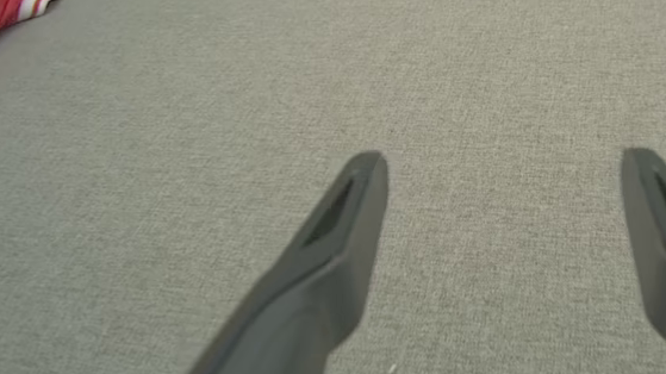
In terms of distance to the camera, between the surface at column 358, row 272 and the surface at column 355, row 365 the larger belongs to the surface at column 355, row 365.
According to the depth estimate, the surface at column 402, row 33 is 35 cm from the camera.
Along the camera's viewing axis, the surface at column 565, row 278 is 21 cm out.
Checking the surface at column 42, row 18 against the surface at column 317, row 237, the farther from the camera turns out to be the surface at column 42, row 18.
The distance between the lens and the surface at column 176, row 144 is 33 cm.
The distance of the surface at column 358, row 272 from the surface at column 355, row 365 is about 13 cm.
